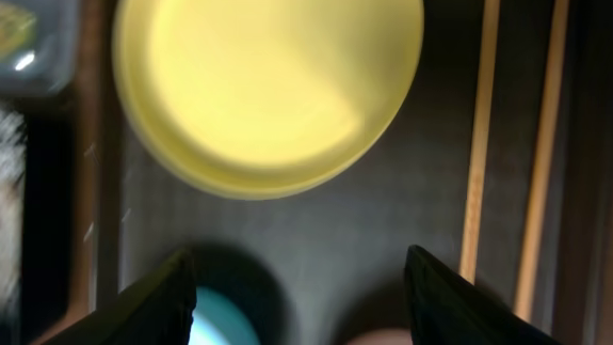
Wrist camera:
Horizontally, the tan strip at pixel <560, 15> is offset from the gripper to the right.
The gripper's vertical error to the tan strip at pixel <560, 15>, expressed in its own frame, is 0.06 metres up.
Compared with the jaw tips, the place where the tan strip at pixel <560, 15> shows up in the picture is higher.
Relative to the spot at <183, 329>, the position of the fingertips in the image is higher.
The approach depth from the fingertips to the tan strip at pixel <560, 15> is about 0.12 metres.
